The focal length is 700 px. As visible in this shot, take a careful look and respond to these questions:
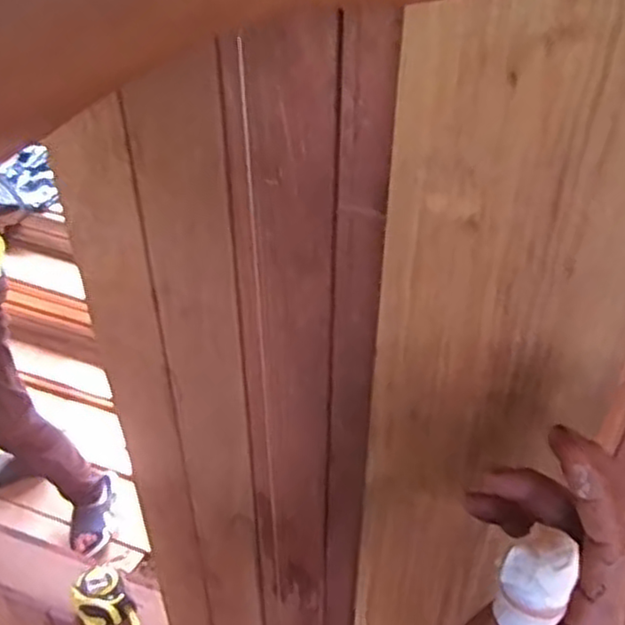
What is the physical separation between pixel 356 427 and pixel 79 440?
1.98 meters

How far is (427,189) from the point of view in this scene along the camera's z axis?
350 millimetres

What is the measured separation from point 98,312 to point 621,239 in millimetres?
383

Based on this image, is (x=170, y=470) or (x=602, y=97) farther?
(x=170, y=470)

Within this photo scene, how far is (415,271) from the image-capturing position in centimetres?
38.3

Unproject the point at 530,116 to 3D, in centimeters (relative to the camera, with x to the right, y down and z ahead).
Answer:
(9.7, -8.6, 31.2)

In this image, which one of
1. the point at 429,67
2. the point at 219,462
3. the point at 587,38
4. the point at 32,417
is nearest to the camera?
the point at 587,38

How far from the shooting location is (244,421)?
55.2 centimetres

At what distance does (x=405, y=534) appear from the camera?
0.53 meters

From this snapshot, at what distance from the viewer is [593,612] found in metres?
0.29

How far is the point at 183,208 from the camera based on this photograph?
446 mm

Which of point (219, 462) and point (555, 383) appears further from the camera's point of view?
point (219, 462)

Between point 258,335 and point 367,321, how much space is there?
89 millimetres

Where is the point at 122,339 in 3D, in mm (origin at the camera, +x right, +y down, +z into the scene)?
(-145, 22, 552)

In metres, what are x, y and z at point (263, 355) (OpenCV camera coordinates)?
(-0.034, 0.031, 0.492)

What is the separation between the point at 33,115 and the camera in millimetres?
246

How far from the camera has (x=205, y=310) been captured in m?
0.49

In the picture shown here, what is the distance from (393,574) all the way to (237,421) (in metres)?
0.18

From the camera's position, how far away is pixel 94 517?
5.716 ft

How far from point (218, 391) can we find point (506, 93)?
1.048 feet

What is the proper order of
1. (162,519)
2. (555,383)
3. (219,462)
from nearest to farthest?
(555,383) → (219,462) → (162,519)

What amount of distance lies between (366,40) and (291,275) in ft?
0.50

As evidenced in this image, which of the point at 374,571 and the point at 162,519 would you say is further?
the point at 162,519
